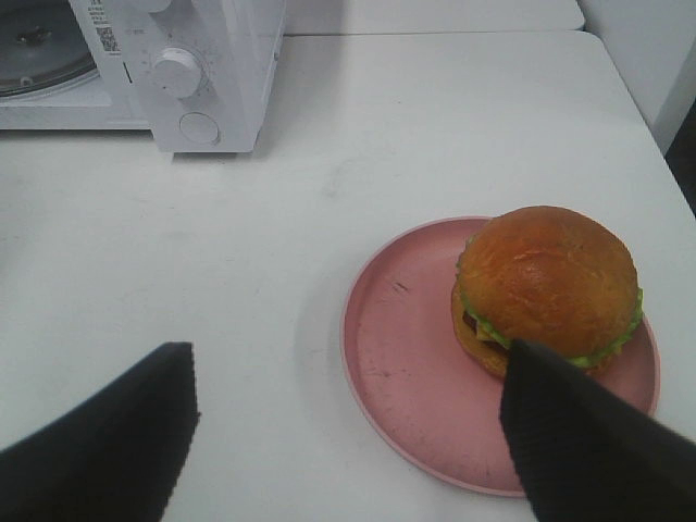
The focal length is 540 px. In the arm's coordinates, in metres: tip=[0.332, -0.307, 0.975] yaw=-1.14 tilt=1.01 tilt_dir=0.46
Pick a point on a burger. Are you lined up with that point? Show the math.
Burger: pixel (546, 287)
Where the gripper would land if it went straight down: below the image
Offset right in the image ~ 0.109 m
Offset up in the image ~ 0.112 m
Image right, in the arm's axes = (cos(yaw), sin(yaw)) = (cos(-1.14), sin(-1.14)) = (0.418, -0.909)
Image up, in the arm's axes = (-sin(yaw), cos(yaw)) = (0.909, 0.418)
Move = offset right * image right + offset up * image up = 0.109 * (0.418, -0.909) + 0.112 * (0.909, 0.418) = (0.147, -0.052) m
Goal = tip + move = (0.332, -0.307) + (0.147, -0.052) = (0.479, -0.359) m
Length of the move = sqrt(0.147**2 + (-0.052)**2) = 0.156 m
Lined up (within 0.02 m)? 0.156 >= 0.02, so no
